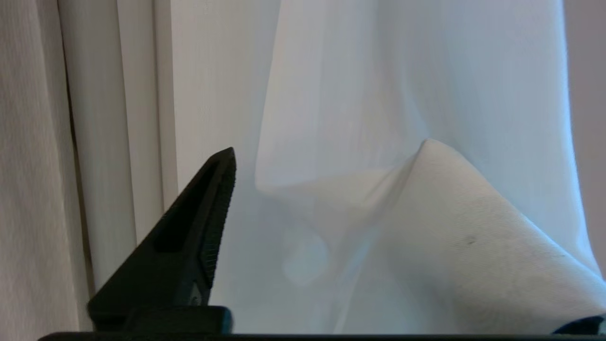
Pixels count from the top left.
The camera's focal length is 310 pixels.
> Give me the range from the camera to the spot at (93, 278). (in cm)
25.9 centimetres.
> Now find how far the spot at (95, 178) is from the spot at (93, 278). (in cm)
9.0 centimetres.
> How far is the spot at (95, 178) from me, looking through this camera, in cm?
23.6 centimetres.
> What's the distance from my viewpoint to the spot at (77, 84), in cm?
20.8 centimetres.
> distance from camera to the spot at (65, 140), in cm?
21.6 centimetres.
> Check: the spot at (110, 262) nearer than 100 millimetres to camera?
No.
